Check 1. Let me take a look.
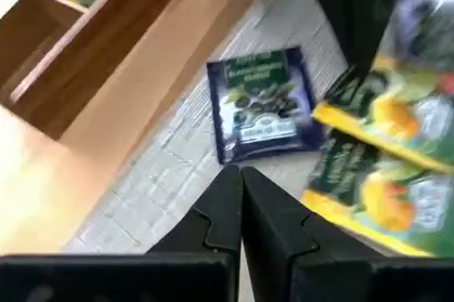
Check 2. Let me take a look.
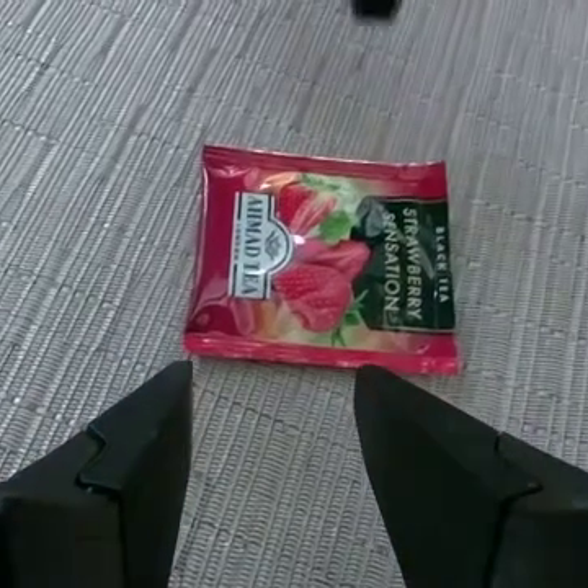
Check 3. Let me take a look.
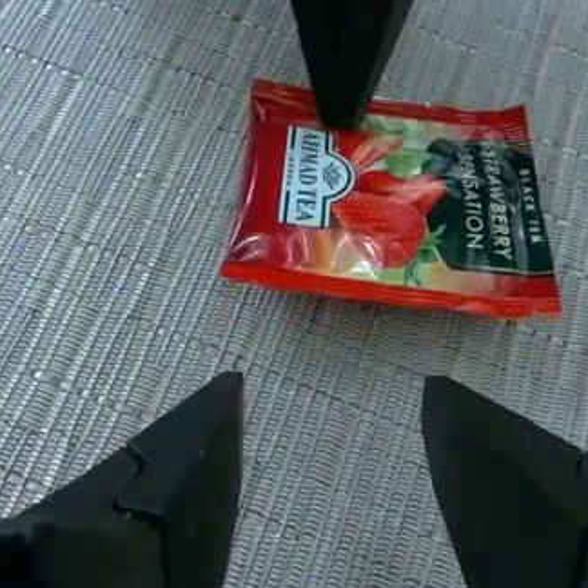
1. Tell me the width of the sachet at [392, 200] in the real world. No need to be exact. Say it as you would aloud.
seventy-six millimetres
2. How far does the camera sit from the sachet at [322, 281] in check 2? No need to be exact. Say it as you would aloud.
one hundred fifty-nine millimetres
